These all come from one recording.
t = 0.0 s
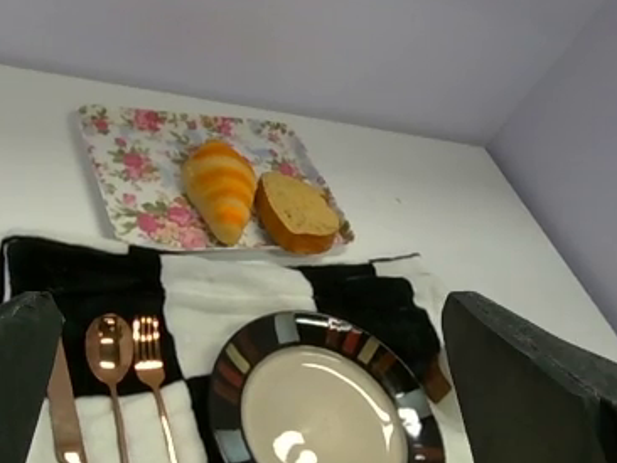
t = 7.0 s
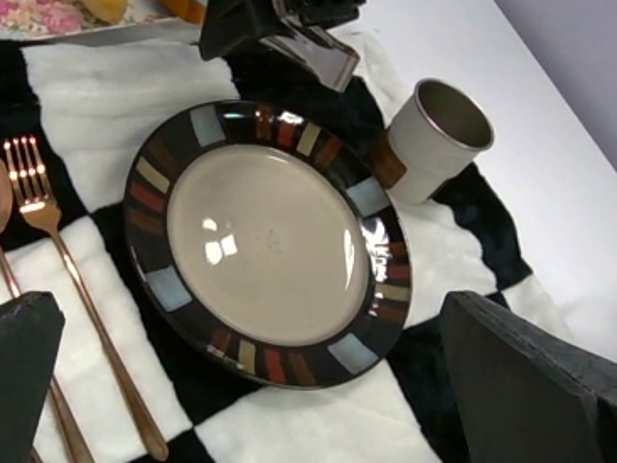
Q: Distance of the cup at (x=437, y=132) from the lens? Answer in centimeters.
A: Its depth is about 50.8 centimeters.
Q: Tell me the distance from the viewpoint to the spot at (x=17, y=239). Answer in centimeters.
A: Depth: 37.9 centimeters.
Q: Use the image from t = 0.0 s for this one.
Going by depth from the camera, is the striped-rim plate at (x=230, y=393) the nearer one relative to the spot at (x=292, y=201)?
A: yep
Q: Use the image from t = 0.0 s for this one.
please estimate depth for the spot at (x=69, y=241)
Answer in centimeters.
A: The spot at (x=69, y=241) sits about 57.4 centimeters away.
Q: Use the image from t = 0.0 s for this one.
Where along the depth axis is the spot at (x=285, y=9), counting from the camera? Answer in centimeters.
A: Approximately 80.4 centimeters.
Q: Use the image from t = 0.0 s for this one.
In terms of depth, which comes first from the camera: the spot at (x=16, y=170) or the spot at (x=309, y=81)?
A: The spot at (x=16, y=170) is in front.
